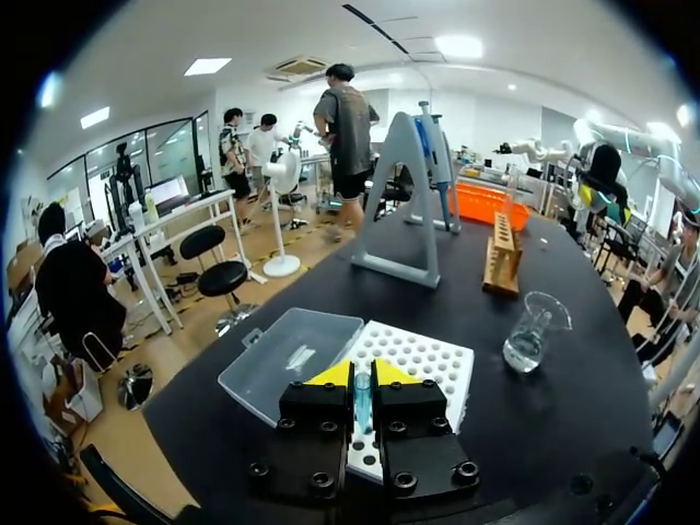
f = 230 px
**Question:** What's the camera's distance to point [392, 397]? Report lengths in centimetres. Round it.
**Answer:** Maybe 8 centimetres.

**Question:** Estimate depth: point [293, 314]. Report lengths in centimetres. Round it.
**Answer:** It's roughly 27 centimetres from the lens.

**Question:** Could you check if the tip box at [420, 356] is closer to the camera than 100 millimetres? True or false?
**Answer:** false

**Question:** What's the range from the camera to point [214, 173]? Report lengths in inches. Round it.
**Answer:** It's roughly 147 inches from the lens.

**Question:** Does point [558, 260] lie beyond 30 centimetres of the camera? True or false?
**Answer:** true

